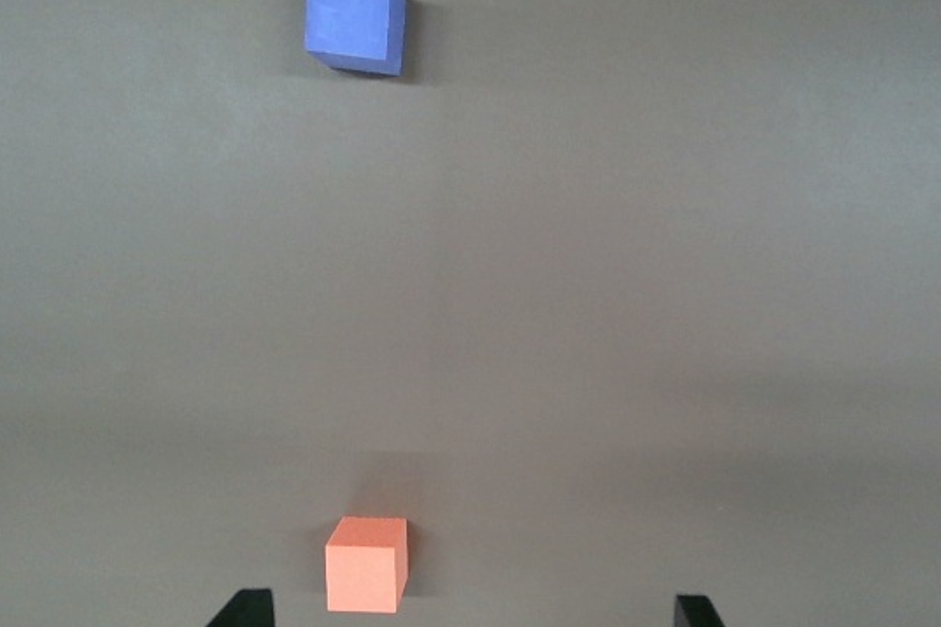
Quick one: depth of the orange block at pixel x=367, y=564?
A) 58.3 cm B) 34.7 cm
A

Wider than 3.5 cm? I mean the orange block at pixel x=367, y=564.
A) Yes B) No
A

What depth does the camera see the purple block at pixel x=354, y=16 at?
A) 30.6 cm B) 48.4 cm
B

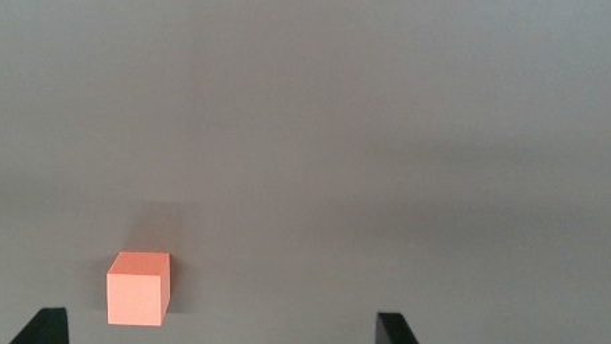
Quick one: depth of the orange block?
A) 58.1 cm B) 15.2 cm C) 113.5 cm D) 29.7 cm
A

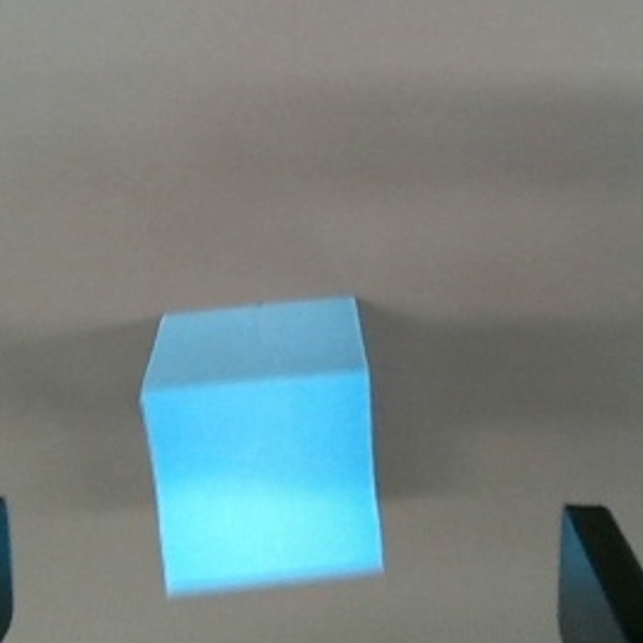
Quick one: depth of the blue block?
A) 42.8 cm B) 74.5 cm C) 24.6 cm D) 129.7 cm
C

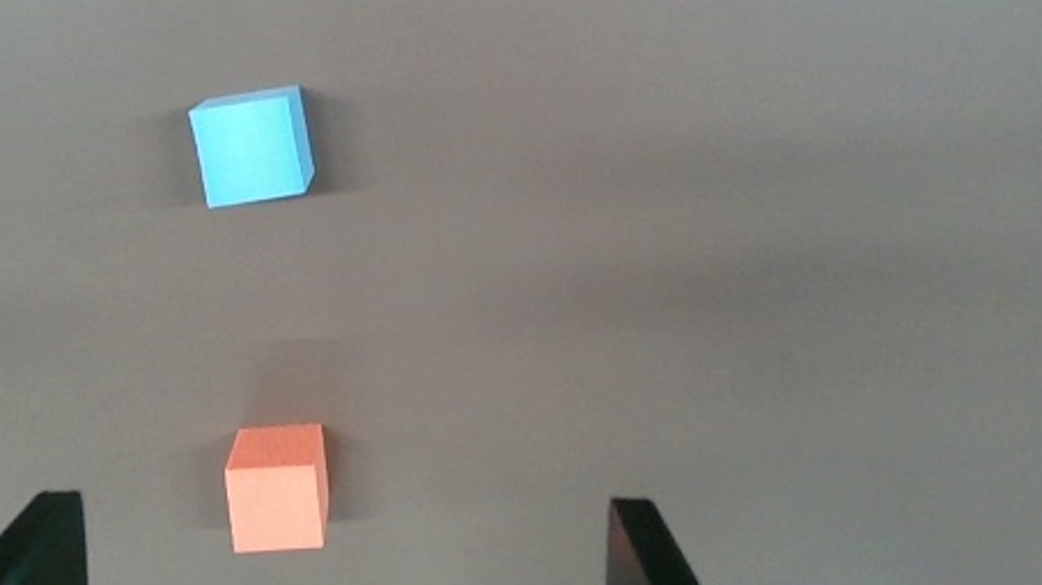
Quick one: depth of the blue block at pixel x=251, y=145?
A) 13.9 cm B) 53.1 cm C) 27.2 cm
B

